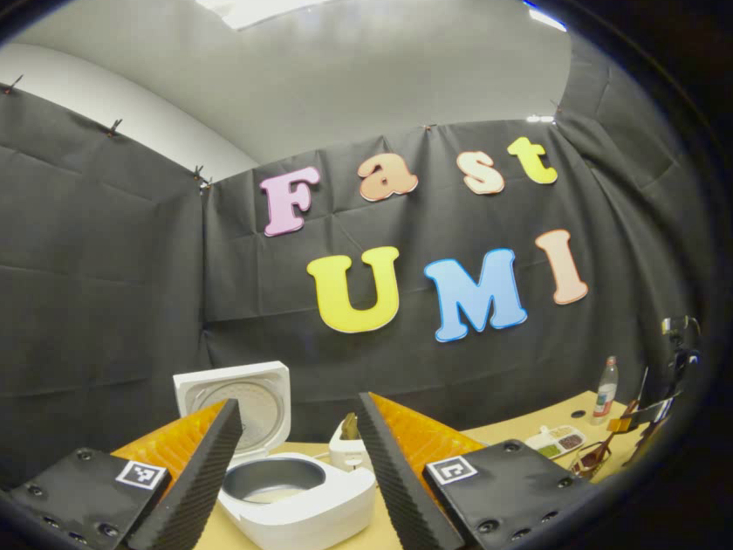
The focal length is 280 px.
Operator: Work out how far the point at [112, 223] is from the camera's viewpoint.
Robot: about 68.2 centimetres
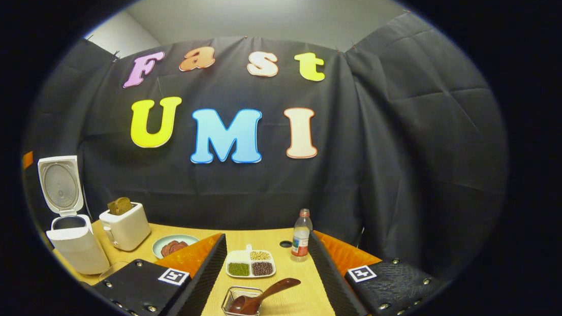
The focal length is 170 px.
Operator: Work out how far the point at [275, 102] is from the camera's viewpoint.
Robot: about 87.4 centimetres
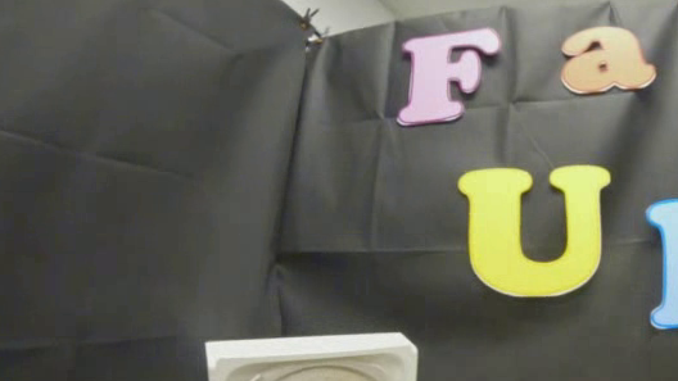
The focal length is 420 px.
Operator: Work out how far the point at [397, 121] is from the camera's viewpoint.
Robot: about 111.7 centimetres
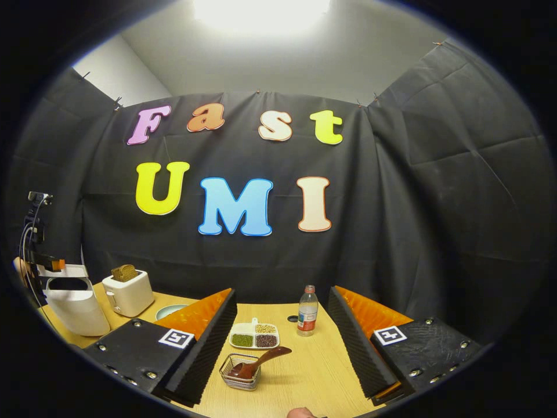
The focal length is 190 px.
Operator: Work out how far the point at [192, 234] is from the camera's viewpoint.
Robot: about 86.2 centimetres
